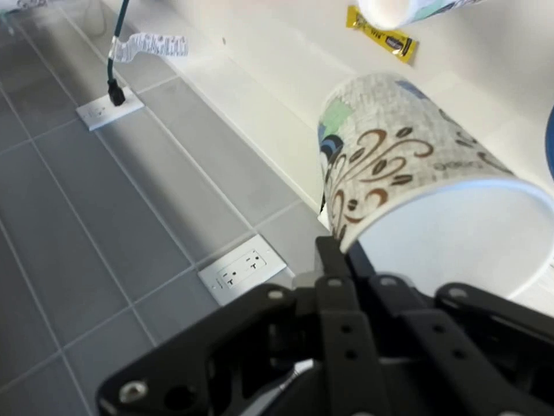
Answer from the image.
| farther from camera (the coffee cup at (393, 144) vs the spot at (282, 96)) | The spot at (282, 96) |
| camera range to the spot at (450, 346) | 9.3 centimetres |
| the spot at (487, 63) camera depth | 45.8 centimetres |
| farther of the spot at (159, 276) and the spot at (335, 351) | The spot at (159, 276) |
